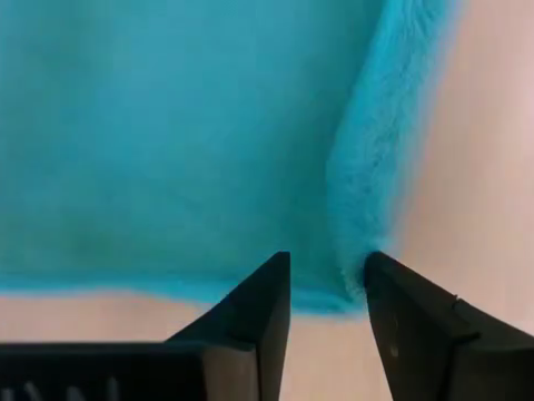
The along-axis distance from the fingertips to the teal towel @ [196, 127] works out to 19 mm.
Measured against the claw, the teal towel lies left.
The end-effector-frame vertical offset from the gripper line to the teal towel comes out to 39 mm up.
